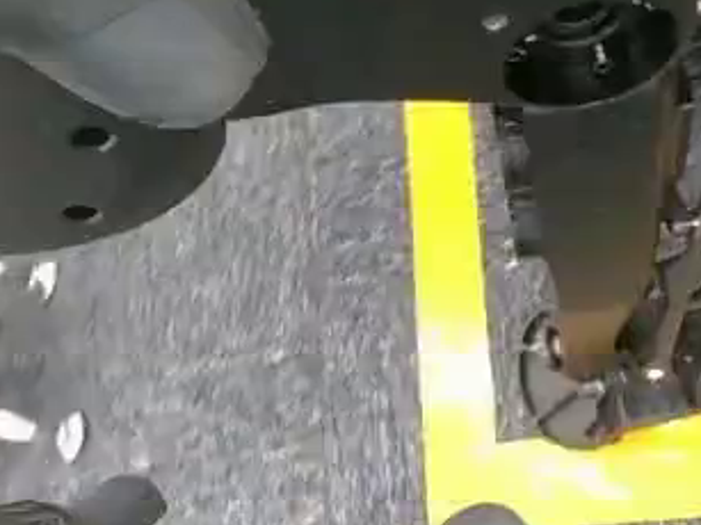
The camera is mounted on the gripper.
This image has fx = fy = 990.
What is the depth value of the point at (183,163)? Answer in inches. 9.7 in
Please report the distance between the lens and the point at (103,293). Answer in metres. 1.198 m
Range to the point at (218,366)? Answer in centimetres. 103.7 cm
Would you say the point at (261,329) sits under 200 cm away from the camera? yes
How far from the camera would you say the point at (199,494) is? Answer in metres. 1.001 m
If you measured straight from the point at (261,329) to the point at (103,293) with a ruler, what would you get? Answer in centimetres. 28.4 cm
